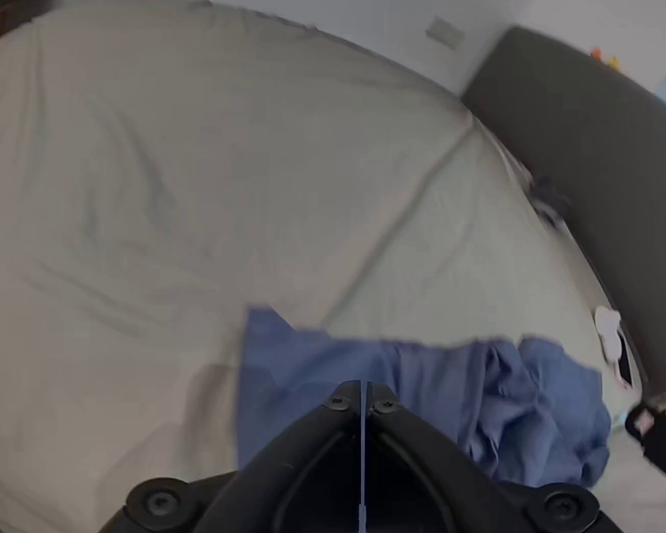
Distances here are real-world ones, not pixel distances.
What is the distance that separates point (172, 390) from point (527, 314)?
1.294ft

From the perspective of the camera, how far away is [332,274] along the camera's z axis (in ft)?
0.821

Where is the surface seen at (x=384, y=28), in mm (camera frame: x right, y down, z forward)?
(192, -1035, 967)

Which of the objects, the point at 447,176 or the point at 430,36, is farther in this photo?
the point at 430,36

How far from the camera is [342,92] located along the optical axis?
1.709 feet

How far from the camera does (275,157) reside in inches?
12.49

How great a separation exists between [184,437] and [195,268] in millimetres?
119

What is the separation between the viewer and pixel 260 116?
360 mm

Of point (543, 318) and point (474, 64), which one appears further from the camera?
point (474, 64)

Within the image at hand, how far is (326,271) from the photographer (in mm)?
249

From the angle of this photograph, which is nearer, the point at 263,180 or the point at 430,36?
the point at 263,180

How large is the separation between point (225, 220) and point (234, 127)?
6.28 inches

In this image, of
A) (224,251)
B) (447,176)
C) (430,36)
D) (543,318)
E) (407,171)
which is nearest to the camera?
(224,251)

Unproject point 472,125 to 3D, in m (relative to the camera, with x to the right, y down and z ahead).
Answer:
(0.459, -0.478, 0.819)

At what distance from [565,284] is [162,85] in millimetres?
755

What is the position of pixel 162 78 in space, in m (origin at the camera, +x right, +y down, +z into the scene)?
(-0.273, -0.282, 0.339)

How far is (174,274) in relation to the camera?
0.641 ft

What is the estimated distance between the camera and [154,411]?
0.450 ft

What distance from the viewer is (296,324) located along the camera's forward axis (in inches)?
8.26

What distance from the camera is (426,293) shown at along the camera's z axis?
278mm

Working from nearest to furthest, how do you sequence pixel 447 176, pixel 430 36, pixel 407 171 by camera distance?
pixel 407 171
pixel 447 176
pixel 430 36

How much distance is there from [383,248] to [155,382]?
9.18 inches

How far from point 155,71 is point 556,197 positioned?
864 mm
